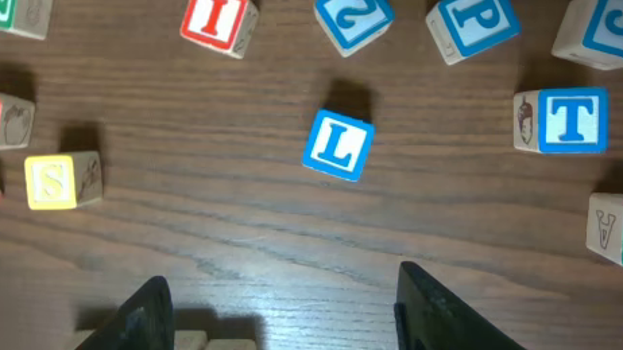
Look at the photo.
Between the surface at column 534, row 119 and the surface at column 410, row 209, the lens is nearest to the surface at column 534, row 119.
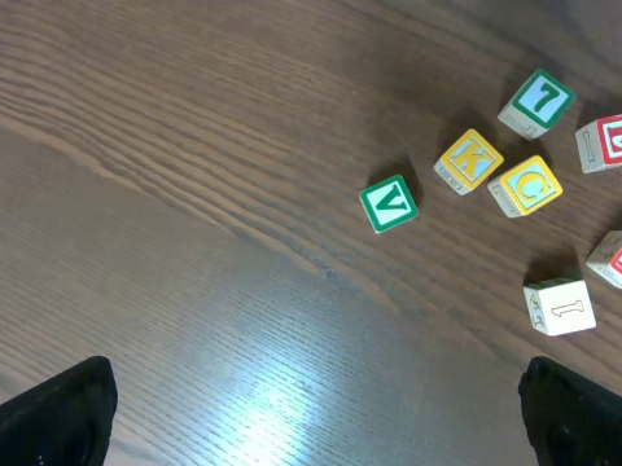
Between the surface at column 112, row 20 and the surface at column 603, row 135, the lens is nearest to the surface at column 603, row 135.
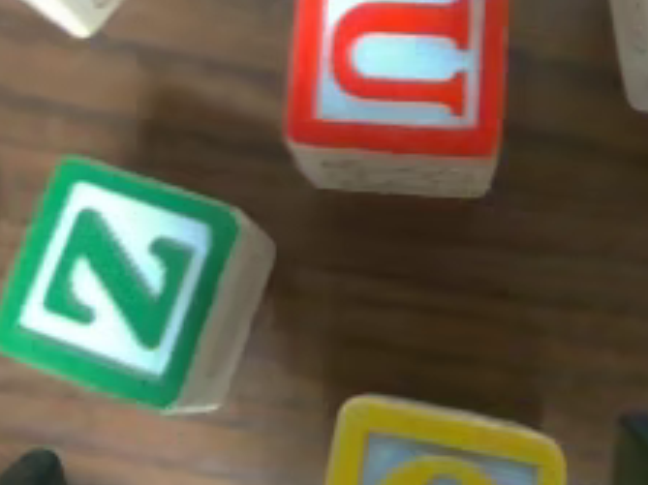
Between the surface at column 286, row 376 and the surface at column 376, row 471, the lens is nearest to the surface at column 376, row 471.
